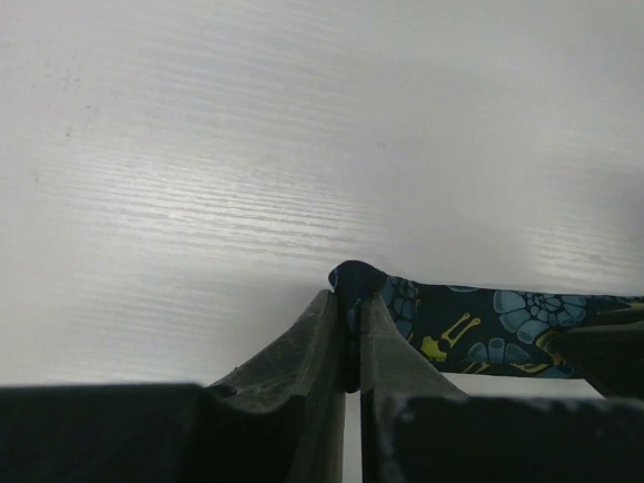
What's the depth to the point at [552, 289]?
222 millimetres
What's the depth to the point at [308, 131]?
216 millimetres
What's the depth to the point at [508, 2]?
232 millimetres
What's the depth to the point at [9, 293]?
198 millimetres
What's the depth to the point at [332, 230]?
213 millimetres
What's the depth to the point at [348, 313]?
125 millimetres
